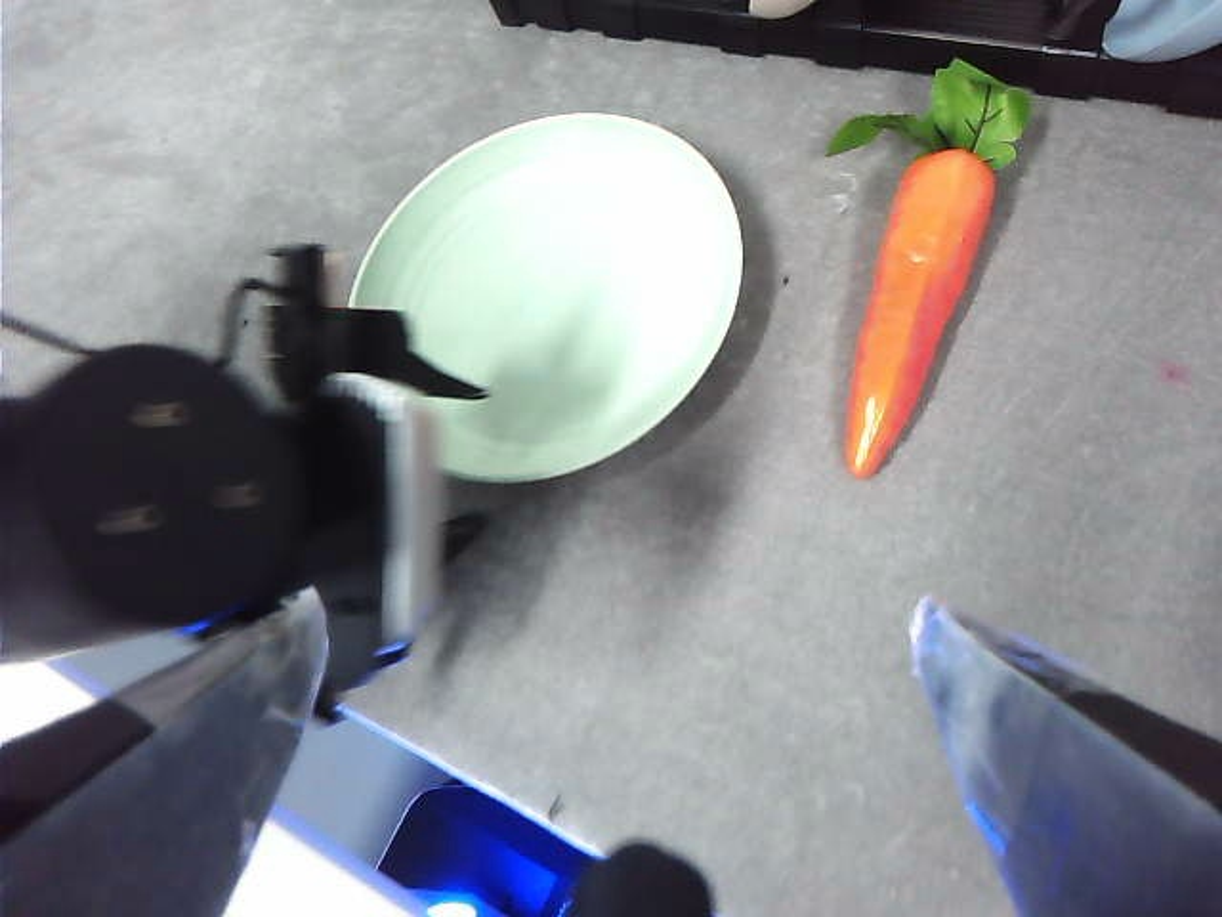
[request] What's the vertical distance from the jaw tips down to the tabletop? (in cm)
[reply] 21 centimeters
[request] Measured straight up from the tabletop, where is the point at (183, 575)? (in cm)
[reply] 19 centimeters
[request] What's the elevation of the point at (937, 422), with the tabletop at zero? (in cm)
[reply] 0 centimeters
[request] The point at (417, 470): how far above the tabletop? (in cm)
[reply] 15 centimeters
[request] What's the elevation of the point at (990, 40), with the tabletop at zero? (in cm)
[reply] 2 centimeters
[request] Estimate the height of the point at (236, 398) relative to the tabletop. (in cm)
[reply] 19 centimeters
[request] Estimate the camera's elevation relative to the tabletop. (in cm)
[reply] 34 centimeters
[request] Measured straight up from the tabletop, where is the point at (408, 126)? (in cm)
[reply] 0 centimeters
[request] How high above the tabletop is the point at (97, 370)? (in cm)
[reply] 22 centimeters
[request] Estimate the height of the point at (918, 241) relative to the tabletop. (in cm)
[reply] 3 centimeters
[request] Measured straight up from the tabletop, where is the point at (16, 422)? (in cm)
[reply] 23 centimeters
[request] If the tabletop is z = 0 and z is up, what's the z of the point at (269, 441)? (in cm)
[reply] 18 centimeters
